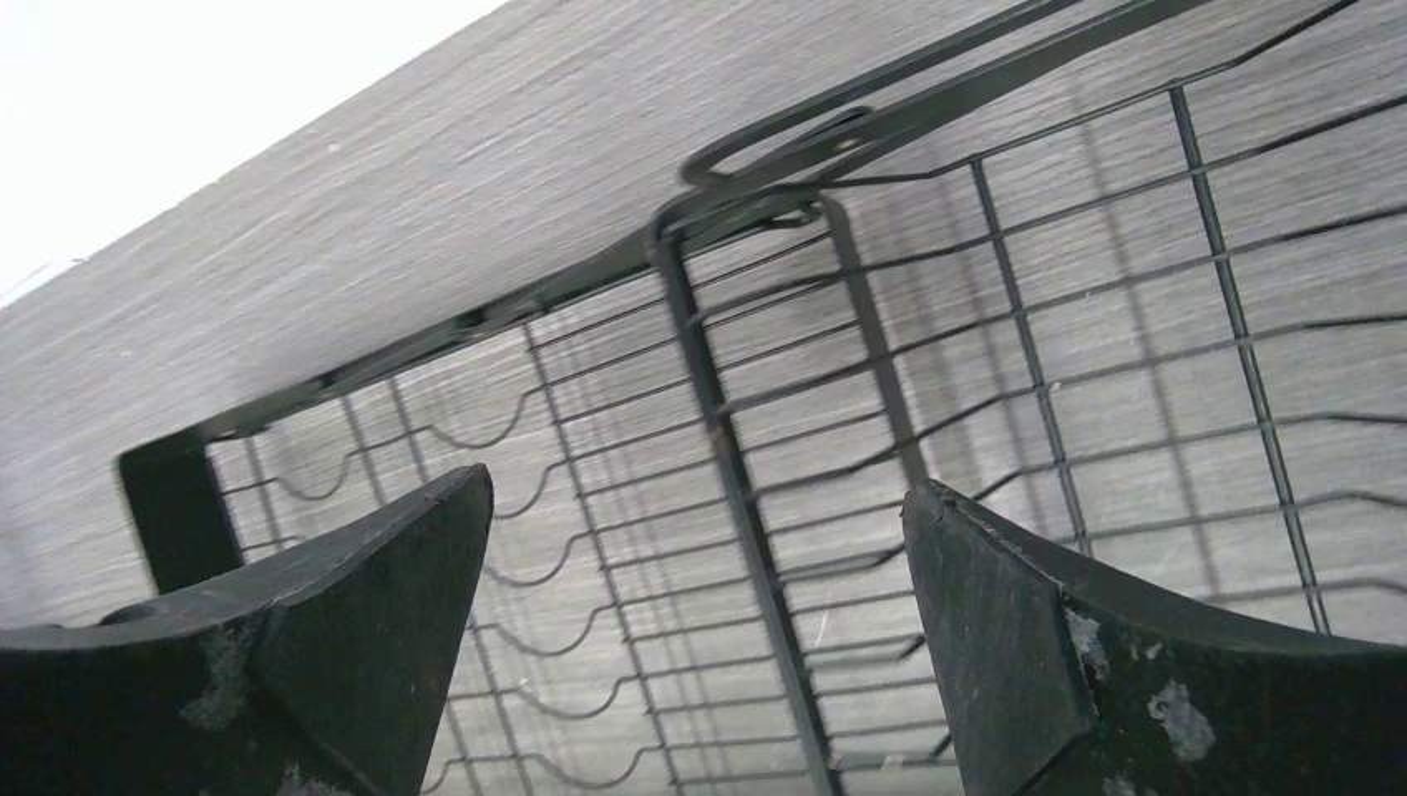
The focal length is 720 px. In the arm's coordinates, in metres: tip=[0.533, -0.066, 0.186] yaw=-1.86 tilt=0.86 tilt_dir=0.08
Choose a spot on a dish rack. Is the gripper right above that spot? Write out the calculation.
Dish rack: at (1032, 319)
Where the gripper would land: (854, 406)
Offset right in the image ≈ 0.067 m
Offset up in the image ≈ 0.035 m
Image right, in the arm's axes = (cos(yaw), sin(yaw)) = (cos(-1.86), sin(-1.86)) = (-0.285, -0.958)
Image up, in the arm's axes = (-sin(yaw), cos(yaw)) = (0.958, -0.285)
Move = offset right × image right + offset up × image up = 0.067 × (-0.285, -0.958) + 0.035 × (0.958, -0.285) = (0.014, -0.074) m
Goal = tip + move = (0.533, -0.066) + (0.014, -0.074) = (0.547, -0.140) m
Distance to move = √(0.014² + (-0.074)²) = 0.075 m
Lined up (within 0.02 m)? 0.075 ≥ 0.02, so no
